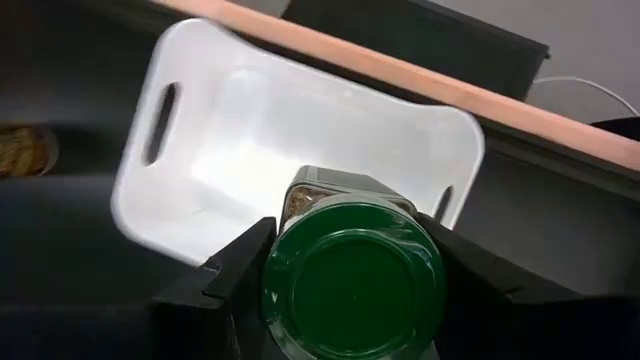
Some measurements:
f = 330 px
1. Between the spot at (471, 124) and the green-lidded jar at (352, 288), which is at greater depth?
the spot at (471, 124)
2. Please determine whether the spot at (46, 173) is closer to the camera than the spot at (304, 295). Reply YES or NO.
NO
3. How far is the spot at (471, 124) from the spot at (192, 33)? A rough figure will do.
17 centimetres
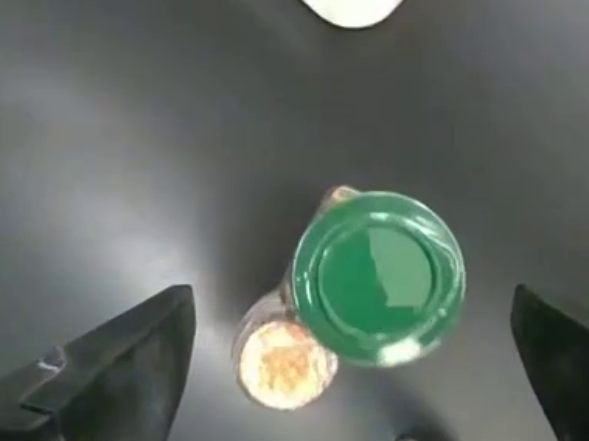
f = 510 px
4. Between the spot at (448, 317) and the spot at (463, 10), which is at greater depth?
the spot at (463, 10)
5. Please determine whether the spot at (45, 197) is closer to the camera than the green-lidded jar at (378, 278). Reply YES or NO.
NO
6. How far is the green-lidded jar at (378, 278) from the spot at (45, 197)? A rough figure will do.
18 centimetres
